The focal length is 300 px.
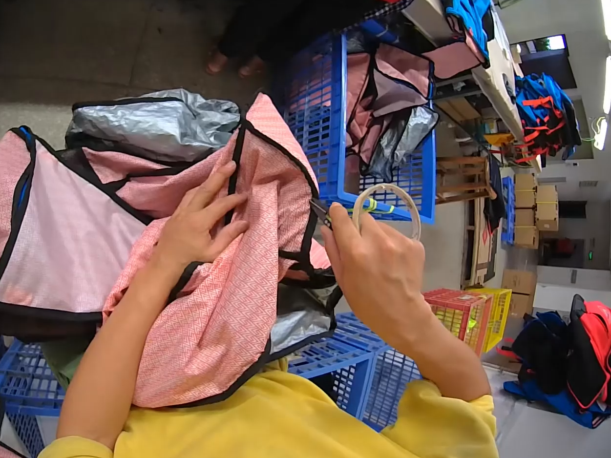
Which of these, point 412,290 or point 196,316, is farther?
point 196,316

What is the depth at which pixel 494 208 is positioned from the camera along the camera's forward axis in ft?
8.808

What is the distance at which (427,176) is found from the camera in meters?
1.228

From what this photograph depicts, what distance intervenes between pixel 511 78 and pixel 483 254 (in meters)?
1.630

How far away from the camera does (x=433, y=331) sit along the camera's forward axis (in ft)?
0.900

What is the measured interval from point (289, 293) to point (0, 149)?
0.496 m

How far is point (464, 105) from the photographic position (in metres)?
1.872

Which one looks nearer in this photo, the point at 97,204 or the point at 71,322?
the point at 71,322

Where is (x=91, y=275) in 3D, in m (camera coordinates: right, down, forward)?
(-0.270, 0.062, 0.307)

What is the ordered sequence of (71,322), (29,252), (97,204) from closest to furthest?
1. (29,252)
2. (71,322)
3. (97,204)

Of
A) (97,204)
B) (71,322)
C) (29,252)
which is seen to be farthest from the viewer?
(97,204)

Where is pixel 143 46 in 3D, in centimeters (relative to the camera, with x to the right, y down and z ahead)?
(-61.4, -74.0, 90.1)

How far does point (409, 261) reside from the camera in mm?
266

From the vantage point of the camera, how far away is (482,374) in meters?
0.301

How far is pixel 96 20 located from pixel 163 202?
1.058 metres

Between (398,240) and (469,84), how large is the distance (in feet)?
7.267

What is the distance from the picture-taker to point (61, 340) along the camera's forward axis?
0.940ft

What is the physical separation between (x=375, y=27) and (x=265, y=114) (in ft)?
3.338

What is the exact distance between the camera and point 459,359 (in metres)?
0.288

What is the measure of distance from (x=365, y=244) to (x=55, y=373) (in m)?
0.467

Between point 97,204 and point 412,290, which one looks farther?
point 97,204

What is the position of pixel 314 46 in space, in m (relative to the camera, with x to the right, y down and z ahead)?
(0.062, -0.716, 1.025)

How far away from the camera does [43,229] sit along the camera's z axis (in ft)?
0.823
